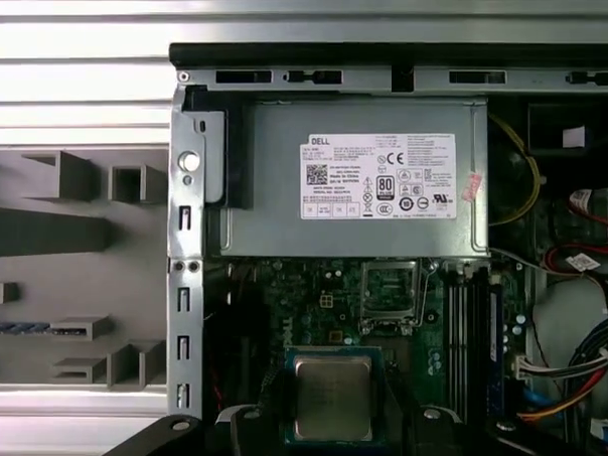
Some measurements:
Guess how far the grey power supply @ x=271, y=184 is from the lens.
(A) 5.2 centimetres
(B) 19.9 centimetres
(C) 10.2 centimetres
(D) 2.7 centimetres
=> B
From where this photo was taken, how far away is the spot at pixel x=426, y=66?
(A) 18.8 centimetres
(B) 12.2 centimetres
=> A
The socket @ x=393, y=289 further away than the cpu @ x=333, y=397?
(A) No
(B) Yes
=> B
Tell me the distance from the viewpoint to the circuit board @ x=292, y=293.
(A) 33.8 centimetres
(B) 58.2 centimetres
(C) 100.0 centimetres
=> A
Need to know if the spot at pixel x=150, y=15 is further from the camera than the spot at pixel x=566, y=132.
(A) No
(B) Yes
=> B
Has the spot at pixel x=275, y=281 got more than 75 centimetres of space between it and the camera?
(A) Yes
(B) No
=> B
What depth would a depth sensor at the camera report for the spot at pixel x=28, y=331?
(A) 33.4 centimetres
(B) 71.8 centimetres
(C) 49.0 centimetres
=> A
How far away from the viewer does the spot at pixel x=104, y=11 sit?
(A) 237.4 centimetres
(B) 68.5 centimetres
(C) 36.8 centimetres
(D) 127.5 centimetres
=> C
